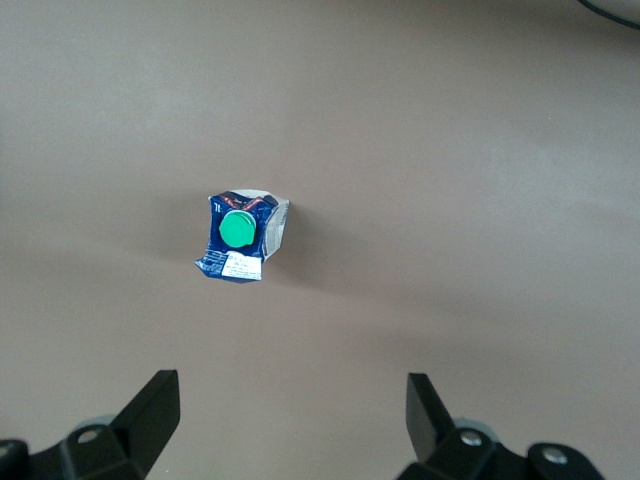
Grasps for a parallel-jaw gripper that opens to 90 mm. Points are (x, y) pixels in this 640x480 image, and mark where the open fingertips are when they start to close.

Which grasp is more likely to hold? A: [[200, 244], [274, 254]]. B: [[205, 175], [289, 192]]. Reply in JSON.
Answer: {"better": "A", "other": "misses"}

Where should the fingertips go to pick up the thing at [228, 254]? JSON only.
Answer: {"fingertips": [[203, 229], [275, 243]]}

